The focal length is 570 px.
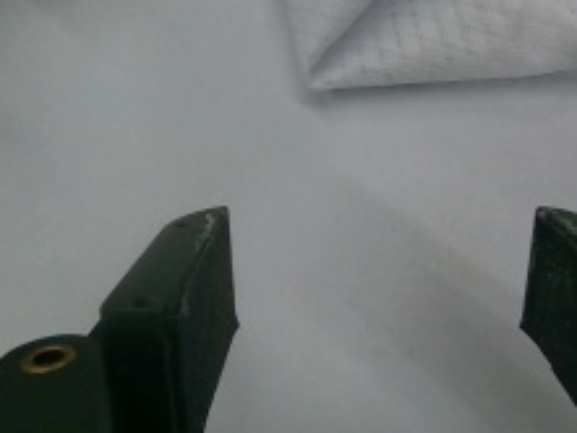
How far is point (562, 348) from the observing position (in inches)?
3.37

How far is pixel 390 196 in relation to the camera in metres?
0.155

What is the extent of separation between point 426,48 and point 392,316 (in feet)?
0.252

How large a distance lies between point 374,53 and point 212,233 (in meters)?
0.096

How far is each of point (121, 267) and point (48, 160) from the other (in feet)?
0.185

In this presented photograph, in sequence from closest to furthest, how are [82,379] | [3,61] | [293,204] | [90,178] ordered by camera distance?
[82,379], [293,204], [90,178], [3,61]

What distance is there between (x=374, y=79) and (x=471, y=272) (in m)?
0.065

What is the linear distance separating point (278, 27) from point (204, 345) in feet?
0.474

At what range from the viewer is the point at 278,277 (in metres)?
0.155

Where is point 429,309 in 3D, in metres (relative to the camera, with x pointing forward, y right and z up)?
(0.137, 0.035, -0.023)

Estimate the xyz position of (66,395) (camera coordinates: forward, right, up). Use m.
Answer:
(0.065, -0.024, -0.020)

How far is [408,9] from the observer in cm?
16.5

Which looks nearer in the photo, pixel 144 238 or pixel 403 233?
pixel 403 233

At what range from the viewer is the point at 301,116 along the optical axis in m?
0.178

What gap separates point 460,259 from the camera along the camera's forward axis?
0.461 ft

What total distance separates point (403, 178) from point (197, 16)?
0.107 meters

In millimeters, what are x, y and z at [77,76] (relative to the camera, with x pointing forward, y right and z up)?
(219, -77, 51)

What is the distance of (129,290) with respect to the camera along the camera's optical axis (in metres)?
0.075

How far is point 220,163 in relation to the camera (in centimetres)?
17.9

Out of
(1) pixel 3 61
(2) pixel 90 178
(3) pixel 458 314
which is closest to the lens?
(3) pixel 458 314

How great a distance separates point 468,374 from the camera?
127 millimetres

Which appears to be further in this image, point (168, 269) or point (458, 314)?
point (458, 314)
